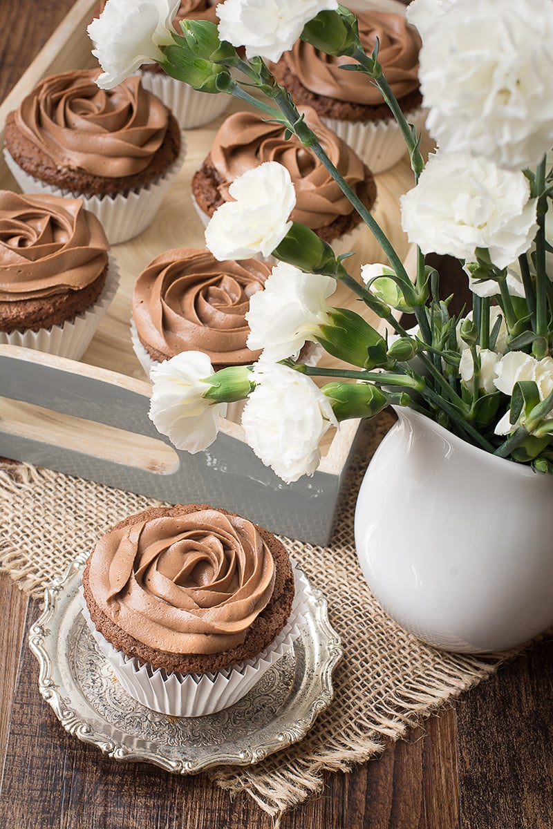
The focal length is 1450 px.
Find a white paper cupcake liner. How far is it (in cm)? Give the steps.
Location: (206, 684)
Edge pixels: (126, 691), (292, 646)
Span in the image = sqrt((292 - 126)**2 + (691 - 646)**2) = 172 px
True span ~ 6.5 cm
Distance = focal length * true span / span in the image = 1450 * 6.5 / 172 = 54.8 cm
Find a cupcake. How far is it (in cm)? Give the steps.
Location: (191, 605)
Edge pixels: (84, 568), (292, 643)
Span in the image = sqrt((292 - 84)**2 + (643 - 568)**2) = 221 px
True span ~ 8.3 cm
Distance = focal length * true span / span in the image = 1450 * 8.3 / 221 = 54.5 cm
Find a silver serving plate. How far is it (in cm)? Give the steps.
Location: (181, 735)
Edge pixels: (39, 678), (323, 708)
Span in the image = sqrt((323 - 39)**2 + (708 - 678)**2) = 286 px
True span ~ 11.1 cm
Distance = focal length * true span / span in the image = 1450 * 11.1 / 286 = 56.3 cm
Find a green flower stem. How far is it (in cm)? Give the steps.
Location: (334, 173)
Edge pixels: (268, 72), (410, 282)
Span in the image = sqrt((410 - 268)**2 + (282 - 72)**2) = 254 px
True span ~ 7.7 cm
Distance = focal length * true span / span in the image = 1450 * 7.7 / 254 = 44.0 cm
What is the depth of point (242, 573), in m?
0.549
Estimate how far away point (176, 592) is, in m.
0.535
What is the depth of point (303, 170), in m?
0.740
